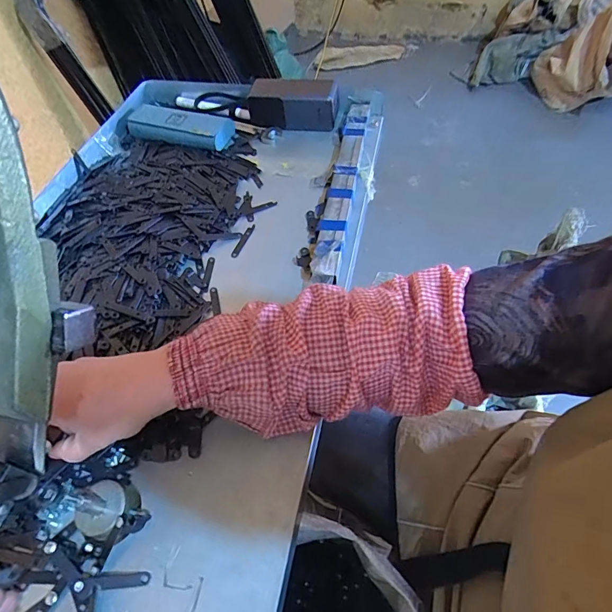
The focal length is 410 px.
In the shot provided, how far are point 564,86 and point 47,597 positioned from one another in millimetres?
2485

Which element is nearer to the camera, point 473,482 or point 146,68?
point 473,482

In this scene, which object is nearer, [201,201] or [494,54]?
[201,201]

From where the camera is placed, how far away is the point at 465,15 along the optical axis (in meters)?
2.204

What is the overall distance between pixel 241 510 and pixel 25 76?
1.487 meters

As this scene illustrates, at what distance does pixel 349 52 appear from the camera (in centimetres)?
214.8

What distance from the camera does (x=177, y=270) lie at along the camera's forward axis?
1.537ft

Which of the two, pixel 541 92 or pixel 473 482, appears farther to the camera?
pixel 541 92

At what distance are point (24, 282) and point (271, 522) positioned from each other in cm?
24.9

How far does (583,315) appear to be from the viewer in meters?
0.251

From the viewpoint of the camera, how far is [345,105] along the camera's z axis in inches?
24.23

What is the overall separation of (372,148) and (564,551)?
1.679ft

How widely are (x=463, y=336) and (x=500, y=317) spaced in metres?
0.029

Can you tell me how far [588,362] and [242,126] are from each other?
0.554 m

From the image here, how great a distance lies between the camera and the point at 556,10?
78.66 inches

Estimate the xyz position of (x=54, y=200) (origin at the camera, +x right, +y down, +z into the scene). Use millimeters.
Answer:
(-329, -138, 531)

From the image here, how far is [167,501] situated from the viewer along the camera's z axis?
1.097 ft

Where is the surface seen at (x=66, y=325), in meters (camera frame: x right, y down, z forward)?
(-0.115, 0.010, 0.196)

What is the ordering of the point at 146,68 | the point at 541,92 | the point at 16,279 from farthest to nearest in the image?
1. the point at 541,92
2. the point at 146,68
3. the point at 16,279

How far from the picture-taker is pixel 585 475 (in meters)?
0.226

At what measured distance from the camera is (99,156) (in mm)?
591

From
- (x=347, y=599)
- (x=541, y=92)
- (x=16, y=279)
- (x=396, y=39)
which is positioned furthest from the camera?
(x=396, y=39)

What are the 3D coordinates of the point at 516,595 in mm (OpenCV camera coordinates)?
(150, 206, 289)
